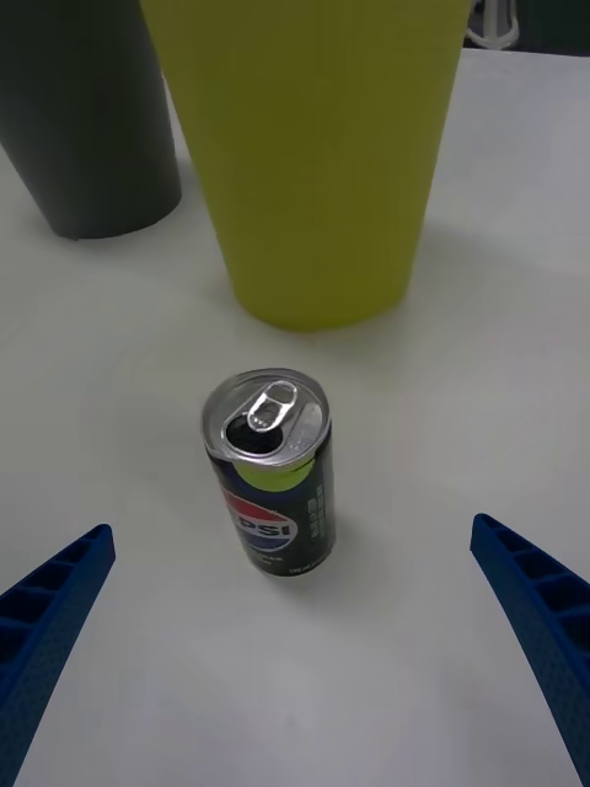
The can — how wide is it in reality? 49mm, roughly.
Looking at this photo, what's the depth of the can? It's 181mm away.
